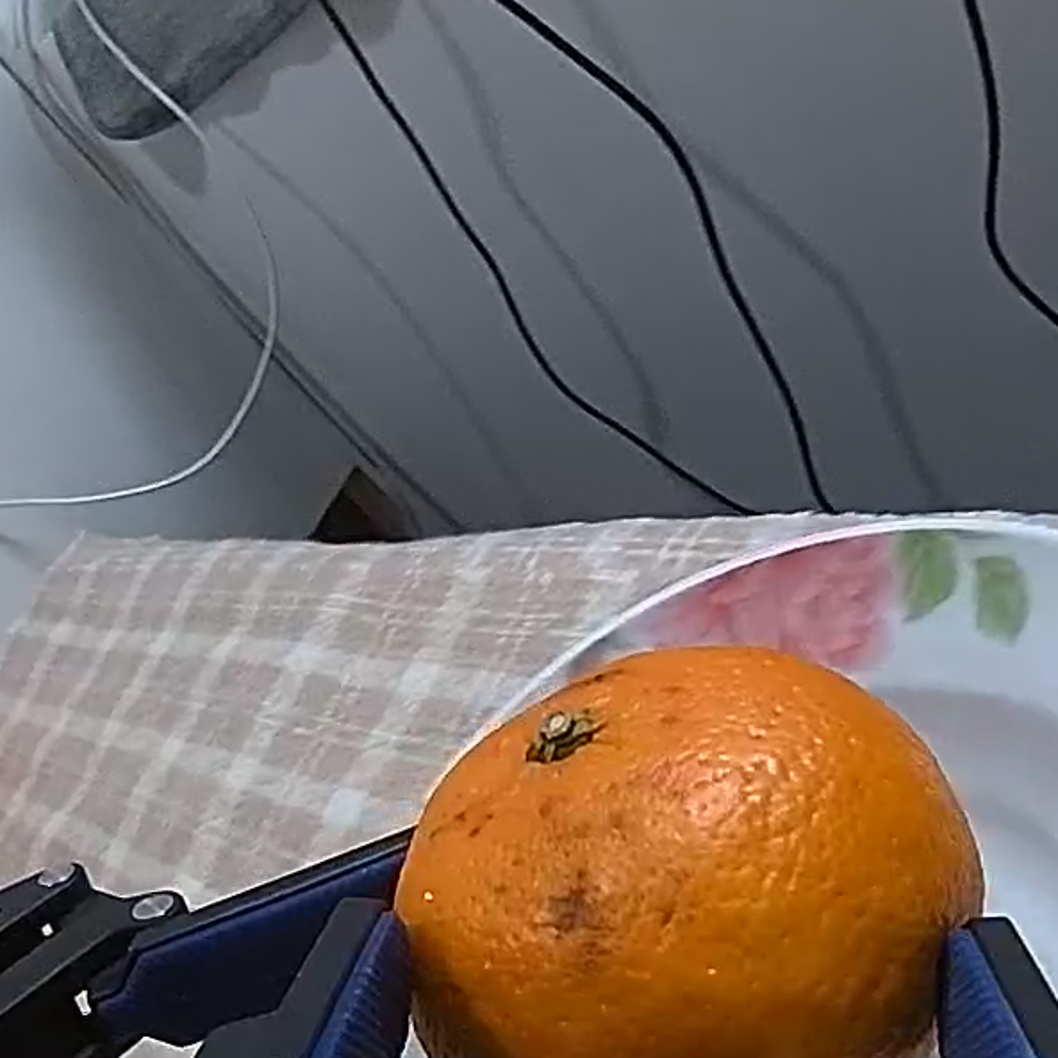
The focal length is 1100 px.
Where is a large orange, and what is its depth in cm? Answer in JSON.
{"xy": [700, 875], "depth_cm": 10.8}
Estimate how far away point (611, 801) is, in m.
0.115
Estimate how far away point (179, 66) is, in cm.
39.4
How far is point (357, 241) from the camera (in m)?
0.482
